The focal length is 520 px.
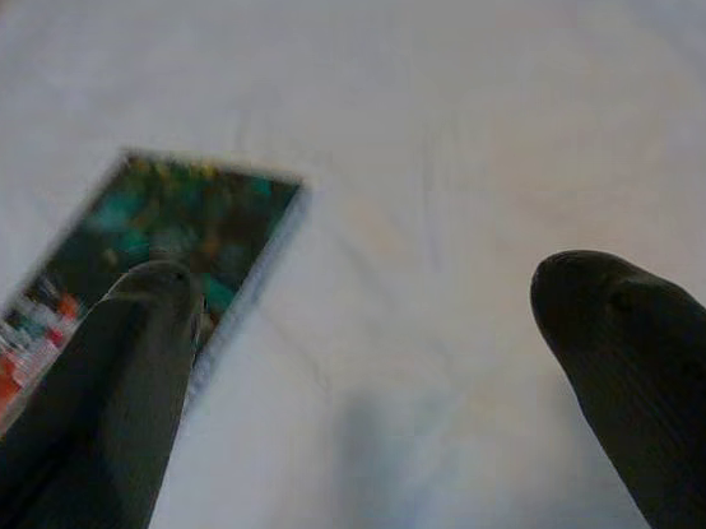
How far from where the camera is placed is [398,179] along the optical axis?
0.253m

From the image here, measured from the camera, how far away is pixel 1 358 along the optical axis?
256 mm

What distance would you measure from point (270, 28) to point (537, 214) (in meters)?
0.256

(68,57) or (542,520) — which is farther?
(68,57)

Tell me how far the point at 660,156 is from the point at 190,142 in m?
0.254

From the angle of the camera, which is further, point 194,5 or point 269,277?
point 194,5

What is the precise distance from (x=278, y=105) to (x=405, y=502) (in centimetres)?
23.6

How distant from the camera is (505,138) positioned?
9.76 inches

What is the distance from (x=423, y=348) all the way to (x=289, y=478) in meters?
0.068

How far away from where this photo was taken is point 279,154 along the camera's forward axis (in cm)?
28.9

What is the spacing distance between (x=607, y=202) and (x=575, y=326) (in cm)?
14.3

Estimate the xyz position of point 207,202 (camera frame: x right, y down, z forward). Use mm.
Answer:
(-80, -34, 281)

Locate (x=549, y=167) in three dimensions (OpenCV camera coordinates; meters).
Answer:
(0.086, -0.043, 0.231)

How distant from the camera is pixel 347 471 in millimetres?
185

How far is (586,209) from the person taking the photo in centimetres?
21.4

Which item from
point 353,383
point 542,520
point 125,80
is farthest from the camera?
point 125,80

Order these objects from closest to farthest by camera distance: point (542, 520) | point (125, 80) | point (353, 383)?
point (542, 520) < point (353, 383) < point (125, 80)

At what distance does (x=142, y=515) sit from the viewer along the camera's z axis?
0.073 meters

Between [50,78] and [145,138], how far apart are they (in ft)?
0.627

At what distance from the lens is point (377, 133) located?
0.276 meters

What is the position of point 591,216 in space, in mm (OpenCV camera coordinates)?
(96, -19, 212)

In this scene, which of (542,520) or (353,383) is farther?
(353,383)

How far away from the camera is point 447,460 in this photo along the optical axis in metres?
0.177
